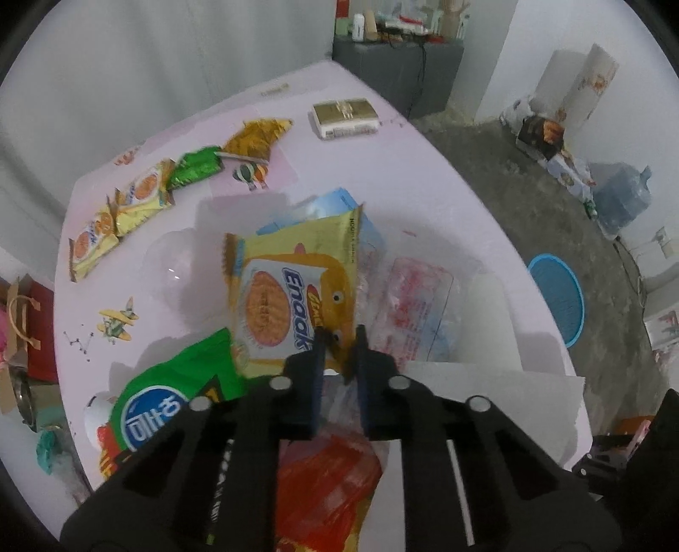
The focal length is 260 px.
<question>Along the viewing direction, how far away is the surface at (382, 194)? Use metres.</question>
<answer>~0.261 m.</answer>
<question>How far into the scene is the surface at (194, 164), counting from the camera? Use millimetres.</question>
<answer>~250 mm.</answer>
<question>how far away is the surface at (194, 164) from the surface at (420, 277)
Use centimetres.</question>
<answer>~27.0 cm.</answer>
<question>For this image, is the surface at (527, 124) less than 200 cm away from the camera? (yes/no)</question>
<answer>Yes.</answer>
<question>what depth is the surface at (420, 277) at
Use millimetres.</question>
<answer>~152 mm.</answer>
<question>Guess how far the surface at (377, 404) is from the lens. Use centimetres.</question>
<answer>~7.2 cm.</answer>
